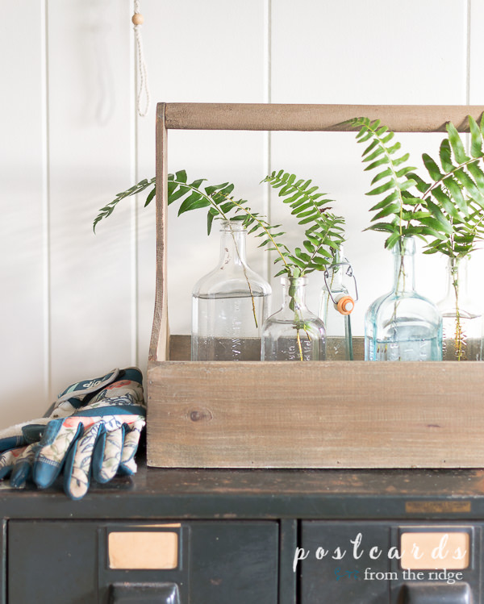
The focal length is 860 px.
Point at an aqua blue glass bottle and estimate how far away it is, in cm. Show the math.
Position in the image: (403, 316)
Opposite edges: (402, 360), (405, 237)
Span in the image = sqrt((405 - 402)**2 + (360 - 237)**2) = 123 px
Real span ~ 12.4 cm
Distance from the camera = focal length * real span / span in the image = 860 * 12.4 / 123 = 86.7 cm
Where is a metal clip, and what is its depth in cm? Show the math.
Position in the image: (348, 273)
Opposite edges: (337, 302), (339, 262)
Span in the image = sqrt((339 - 337)**2 + (302 - 262)**2) = 40 px
Real span ~ 4.7 cm
Distance from the camera = focal length * real span / span in the image = 860 * 4.7 / 40 = 101.0 cm
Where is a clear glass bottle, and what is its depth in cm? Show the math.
Position in the image: (230, 304)
Opposite edges: (223, 359), (238, 220)
Span in the image = sqrt((238 - 223)**2 + (359 - 220)**2) = 140 px
Real span ~ 15.4 cm
Distance from the camera = focal length * real span / span in the image = 860 * 15.4 / 140 = 94.6 cm
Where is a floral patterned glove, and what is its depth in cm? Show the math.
Position in the image: (93, 438)
Opposite edges: (42, 488), (142, 393)
Span in the image = sqrt((142 - 42)**2 + (488 - 393)**2) = 138 px
Real span ~ 12.6 cm
Distance from the camera = focal length * real span / span in the image = 860 * 12.6 / 138 = 78.5 cm
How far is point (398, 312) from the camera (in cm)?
87.7
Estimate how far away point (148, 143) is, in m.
1.05
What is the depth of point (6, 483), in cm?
78.1
